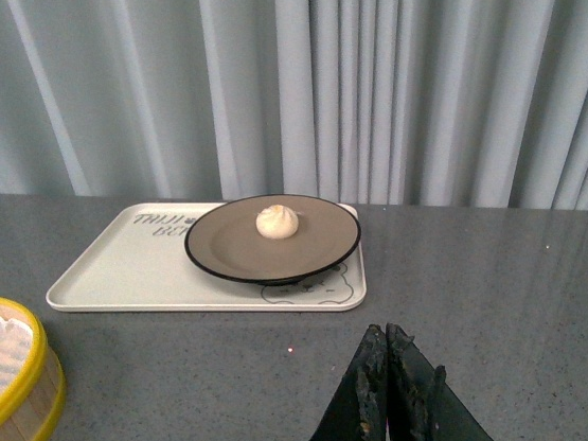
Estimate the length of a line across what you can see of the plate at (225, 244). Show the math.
Real size ≈ 22.2 cm
Edges: (185, 240), (358, 240)
Apparent size = 358 - 185 = 173 px
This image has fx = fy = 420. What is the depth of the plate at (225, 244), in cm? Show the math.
Depth = focal length × real size / apparent size = 420 × 22.2 / 173 = 53.9 cm
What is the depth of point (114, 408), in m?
0.368
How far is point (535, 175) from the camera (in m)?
0.730
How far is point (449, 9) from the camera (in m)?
0.589
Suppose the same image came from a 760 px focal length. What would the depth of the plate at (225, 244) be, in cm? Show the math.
Depth = focal length × real size / apparent size = 760 × 22.2 / 173 = 97.5 cm
